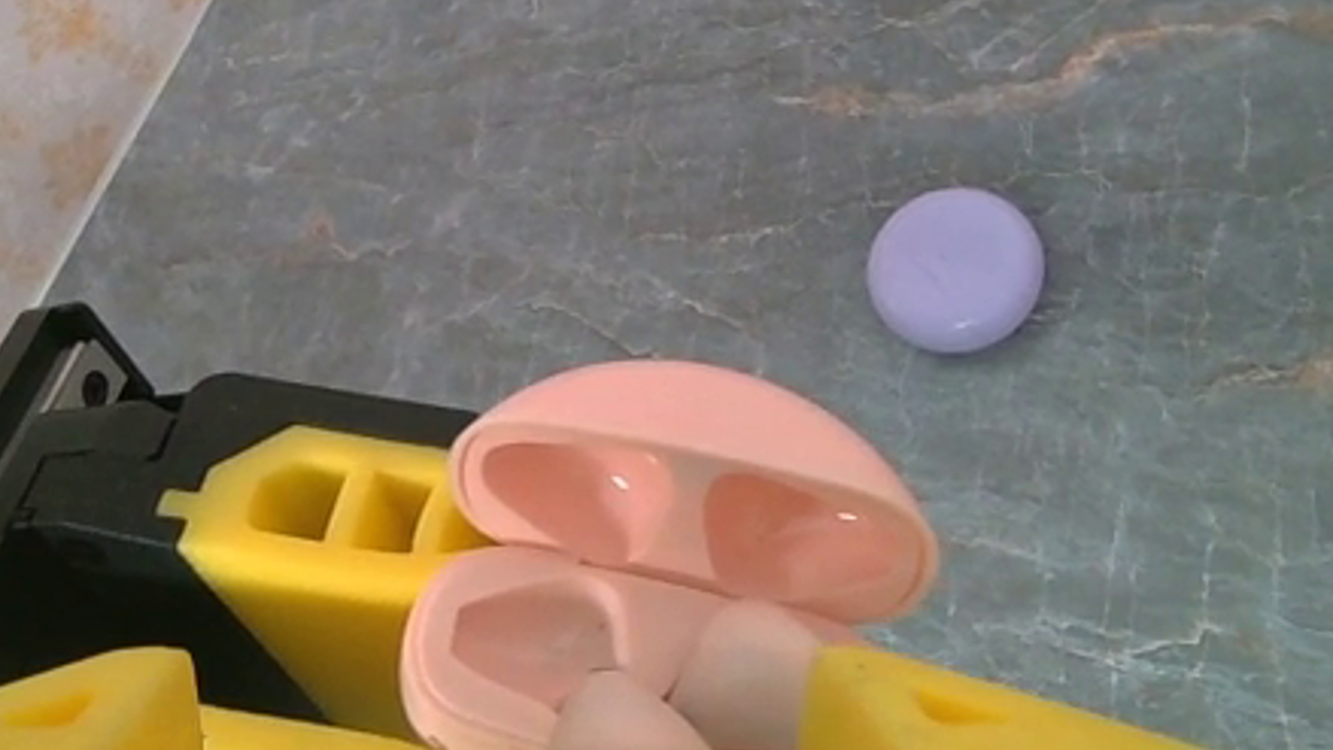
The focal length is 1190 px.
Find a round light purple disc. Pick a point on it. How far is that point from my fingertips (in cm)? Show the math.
Where the fingertips would meet: at (499, 700), depth ≈ 9.3 cm
Round light purple disc: at (957, 256), depth ≈ 34.0 cm
Ahead = object depth − fingertip depth = 34.0 − 9.3 = 24.7 cm
Right of the fingertips ≈ 13.3 cm
Down from the fingertips ≈ -3.5 cm
Distance = √(ahead² + right² + down²) = √(24.7² + 13.3² + (-3.5)²) = 28.3 cm
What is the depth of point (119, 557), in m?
0.138
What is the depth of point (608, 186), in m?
0.448
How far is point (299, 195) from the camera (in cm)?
55.3
